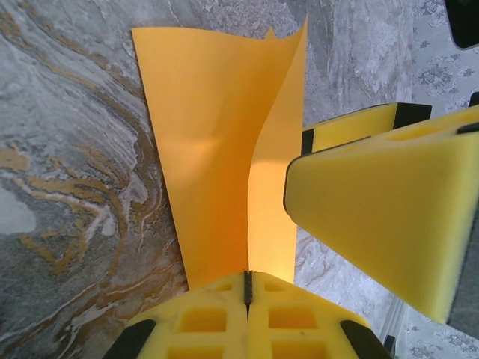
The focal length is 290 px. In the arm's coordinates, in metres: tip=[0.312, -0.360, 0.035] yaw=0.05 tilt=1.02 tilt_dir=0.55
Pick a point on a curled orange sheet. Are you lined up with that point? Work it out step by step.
Curled orange sheet: pixel (225, 93)
Spot straight below the gripper: (209, 279)
Error right in the image ≈ 0.004 m
Error up in the image ≈ 0.065 m
Image right, in the arm's axes = (cos(yaw), sin(yaw)) = (cos(0.05), sin(0.05)) = (0.999, 0.050)
Image up, in the arm's axes = (-sin(yaw), cos(yaw)) = (-0.050, 0.999)
Move = error right * image right + error up * image up = 0.004 * (0.999, 0.050) + 0.065 * (-0.050, 0.999) = (0.001, 0.065) m
Target = tip + move = (0.312, -0.360) + (0.001, 0.065) = (0.313, -0.295) m
Length of the move = sqrt(0.001^2 + 0.065^2) = 0.065 m
Lined up (within 0.02 m)? 0.065 >= 0.02, so no
